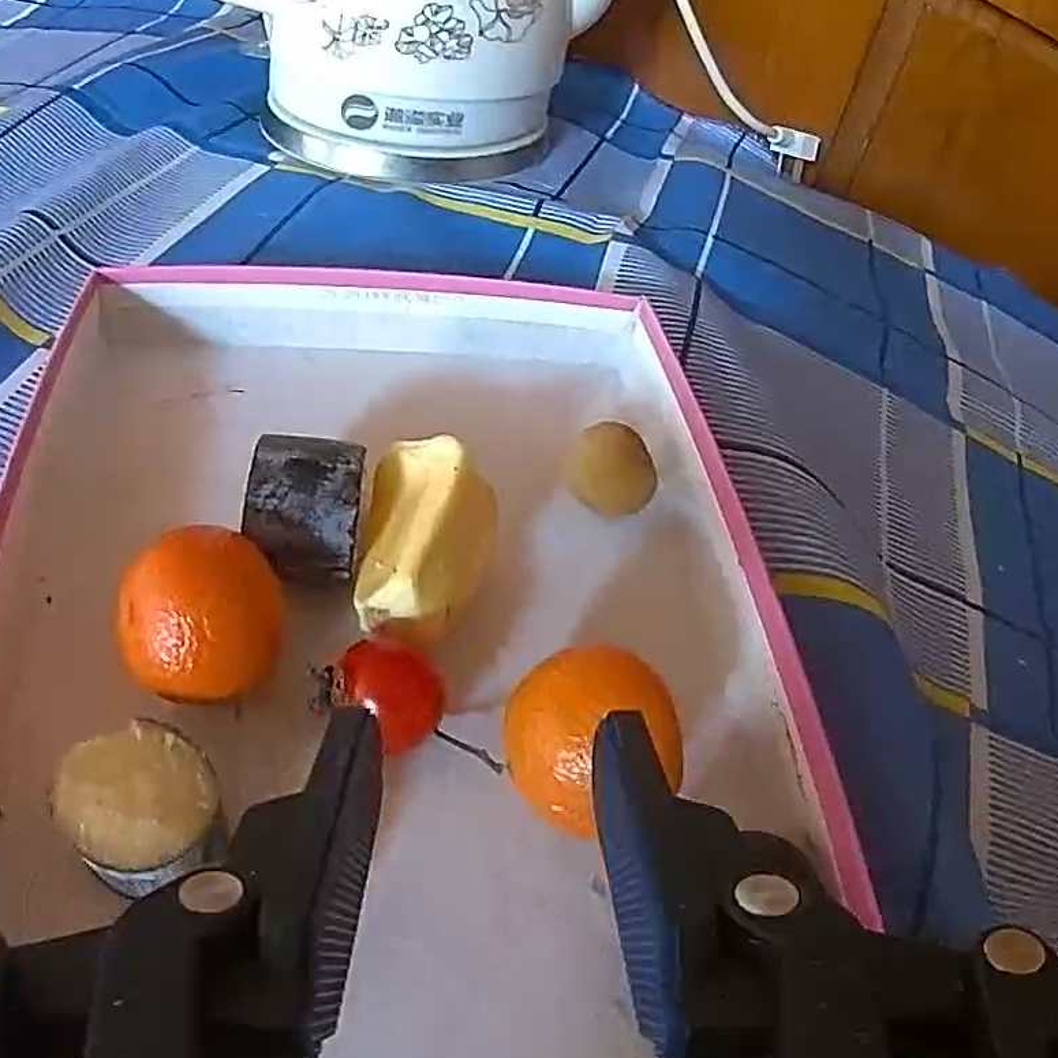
Which way the small red fruit at x=395, y=691 moves to reach the pink-rimmed tray at x=645, y=597, left or right in the image: right.
For horizontal centring in the image, the dark chunk has to move to the right.
The small red fruit at x=395, y=691 is the target; the vertical direction the dark chunk needs to travel in the image is down.
